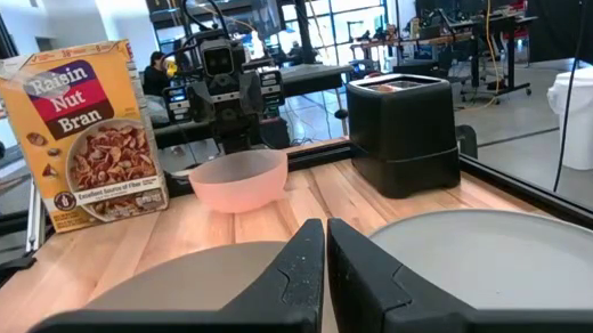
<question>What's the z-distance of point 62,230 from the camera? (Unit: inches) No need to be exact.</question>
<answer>Approximately 26 in.</answer>
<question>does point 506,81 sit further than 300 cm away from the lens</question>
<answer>Yes.</answer>
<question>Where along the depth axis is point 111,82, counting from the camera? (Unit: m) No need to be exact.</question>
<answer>Approximately 0.61 m.</answer>
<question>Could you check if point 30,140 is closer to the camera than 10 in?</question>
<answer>No.</answer>
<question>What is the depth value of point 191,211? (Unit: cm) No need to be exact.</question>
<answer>Approximately 66 cm.</answer>
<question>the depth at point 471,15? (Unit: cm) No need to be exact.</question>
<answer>Approximately 462 cm.</answer>
